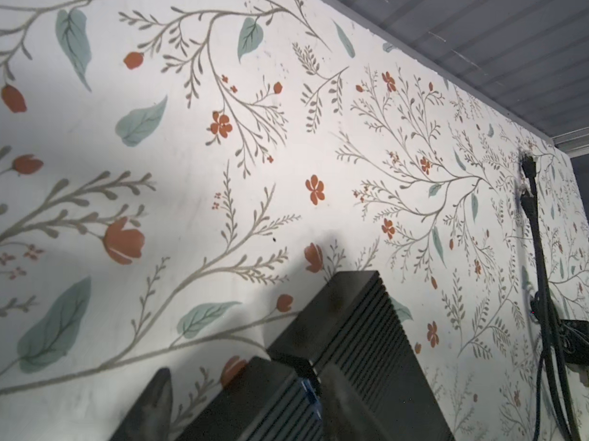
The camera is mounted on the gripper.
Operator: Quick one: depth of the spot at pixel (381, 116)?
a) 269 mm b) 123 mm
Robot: a) 269 mm
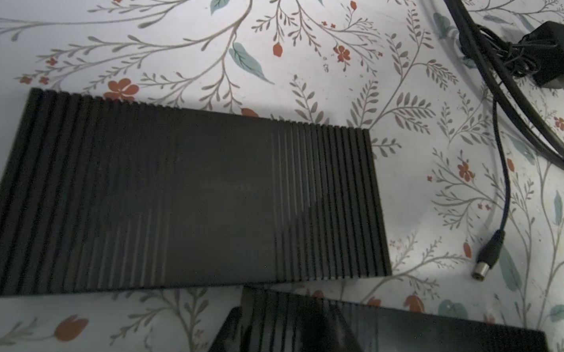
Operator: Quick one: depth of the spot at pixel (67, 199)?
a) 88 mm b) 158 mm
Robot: a) 88 mm
